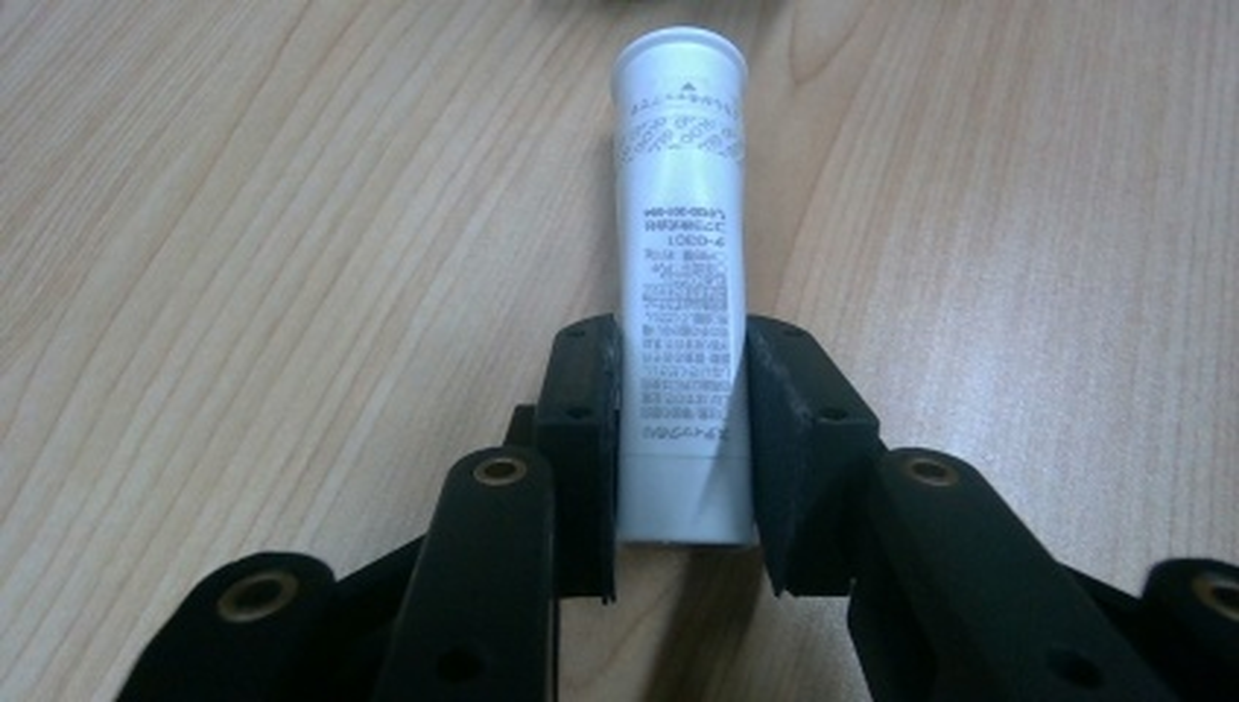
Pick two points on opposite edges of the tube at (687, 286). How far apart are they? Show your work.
Physical span: about 1.8 cm
Edge pixels: (621, 287), (744, 286)
Apparent span = sqrt((744 - 621)^2 + (287 - 286)^2) = 123 px
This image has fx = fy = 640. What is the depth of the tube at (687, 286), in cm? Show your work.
Depth = focal length * physical span / apparent span = 640 * 1.8 / 123 = 9.4 cm
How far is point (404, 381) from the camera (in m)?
0.119
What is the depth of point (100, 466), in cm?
11.8
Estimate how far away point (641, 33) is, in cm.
14.9
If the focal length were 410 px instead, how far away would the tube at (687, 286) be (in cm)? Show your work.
Depth = focal length * physical span / apparent span = 410 * 1.8 / 123 = 6.0 cm
